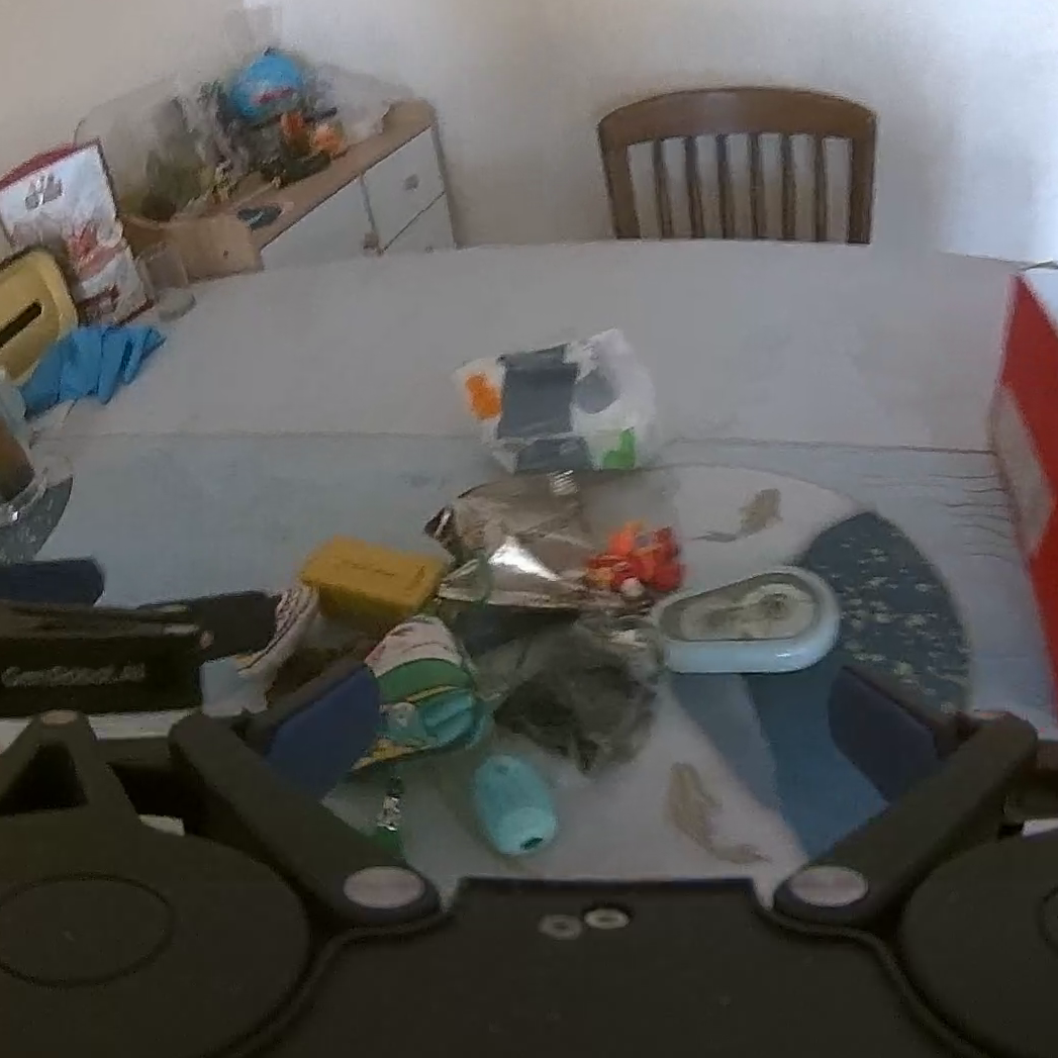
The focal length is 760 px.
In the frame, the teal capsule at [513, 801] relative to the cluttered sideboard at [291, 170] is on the right.
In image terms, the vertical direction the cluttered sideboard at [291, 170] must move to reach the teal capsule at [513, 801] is down.
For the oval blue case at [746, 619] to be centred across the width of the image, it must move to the left.
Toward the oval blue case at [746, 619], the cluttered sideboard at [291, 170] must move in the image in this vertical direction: down.
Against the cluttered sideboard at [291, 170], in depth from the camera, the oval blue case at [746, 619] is closer.
